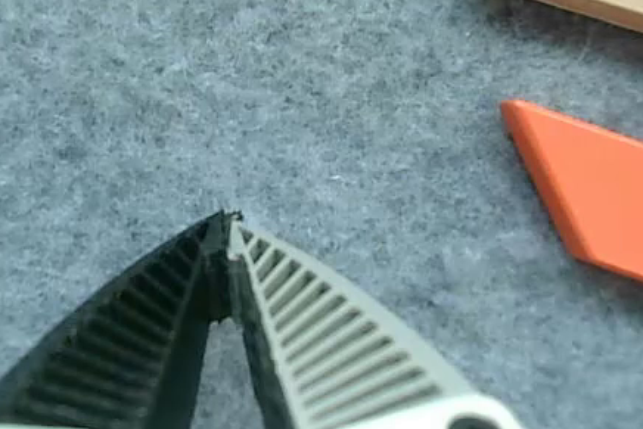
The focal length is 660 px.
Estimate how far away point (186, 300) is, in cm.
10.5
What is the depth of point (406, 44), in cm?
13.8
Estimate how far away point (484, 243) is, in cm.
13.5
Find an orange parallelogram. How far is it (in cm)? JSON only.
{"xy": [634, 208], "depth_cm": 12.6}
